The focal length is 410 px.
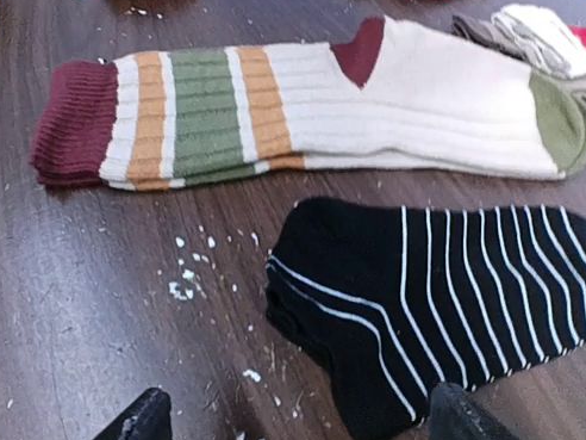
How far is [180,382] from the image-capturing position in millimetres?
136

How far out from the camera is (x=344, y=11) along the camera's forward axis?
0.266 meters

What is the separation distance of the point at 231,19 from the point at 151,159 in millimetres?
131

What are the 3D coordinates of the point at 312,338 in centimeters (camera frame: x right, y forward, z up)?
(0.7, 14.5, -4.4)

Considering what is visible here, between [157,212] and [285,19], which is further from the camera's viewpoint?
[285,19]

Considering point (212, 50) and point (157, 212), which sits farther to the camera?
point (212, 50)

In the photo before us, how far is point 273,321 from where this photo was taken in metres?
0.152

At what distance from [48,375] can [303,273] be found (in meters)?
0.109

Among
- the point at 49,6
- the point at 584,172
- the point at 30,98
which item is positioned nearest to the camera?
the point at 30,98

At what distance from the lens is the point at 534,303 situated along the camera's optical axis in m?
0.159

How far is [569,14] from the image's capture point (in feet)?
1.142

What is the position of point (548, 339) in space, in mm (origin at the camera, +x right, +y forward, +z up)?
(115, 153, -56)

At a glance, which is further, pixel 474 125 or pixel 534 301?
pixel 474 125

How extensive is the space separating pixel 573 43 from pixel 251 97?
27.9 centimetres

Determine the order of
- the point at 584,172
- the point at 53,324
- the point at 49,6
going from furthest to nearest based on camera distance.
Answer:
the point at 49,6 > the point at 584,172 > the point at 53,324

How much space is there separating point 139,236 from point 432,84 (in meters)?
0.168

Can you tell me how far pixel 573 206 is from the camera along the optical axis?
0.200 m

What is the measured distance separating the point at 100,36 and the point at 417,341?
254 millimetres

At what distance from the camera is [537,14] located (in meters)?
0.272

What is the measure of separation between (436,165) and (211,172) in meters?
0.111

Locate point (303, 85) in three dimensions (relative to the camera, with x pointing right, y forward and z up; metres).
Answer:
(0.005, 0.204, 0.071)

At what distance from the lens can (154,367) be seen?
0.451 ft

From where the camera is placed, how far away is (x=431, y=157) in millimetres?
193
